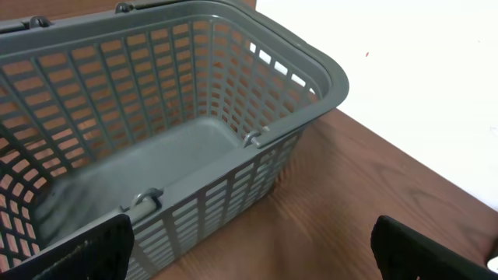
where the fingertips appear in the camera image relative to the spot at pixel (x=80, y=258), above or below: Above.
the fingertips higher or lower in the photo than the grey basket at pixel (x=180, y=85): Lower.
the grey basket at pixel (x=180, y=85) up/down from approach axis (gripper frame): 1.7 inches down.
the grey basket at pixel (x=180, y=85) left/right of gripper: Left.
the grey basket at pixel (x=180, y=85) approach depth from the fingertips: 15.7 inches.
